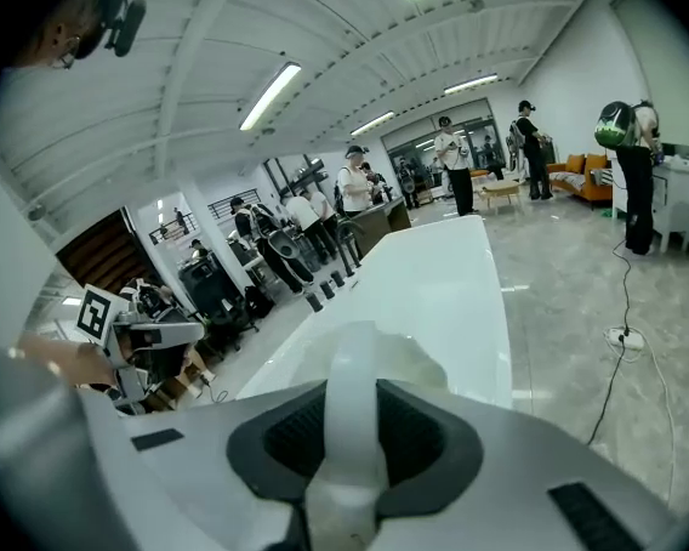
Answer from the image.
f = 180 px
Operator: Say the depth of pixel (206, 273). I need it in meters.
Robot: about 2.01 m
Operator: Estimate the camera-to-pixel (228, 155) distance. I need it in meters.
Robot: about 2.87 m
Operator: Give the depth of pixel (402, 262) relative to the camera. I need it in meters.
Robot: about 1.40 m
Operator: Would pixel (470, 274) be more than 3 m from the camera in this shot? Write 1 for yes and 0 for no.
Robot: 0
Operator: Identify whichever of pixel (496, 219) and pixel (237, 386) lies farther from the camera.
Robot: pixel (496, 219)
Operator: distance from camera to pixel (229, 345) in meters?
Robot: about 2.42 m
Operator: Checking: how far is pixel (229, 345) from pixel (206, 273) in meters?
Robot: about 1.13 m
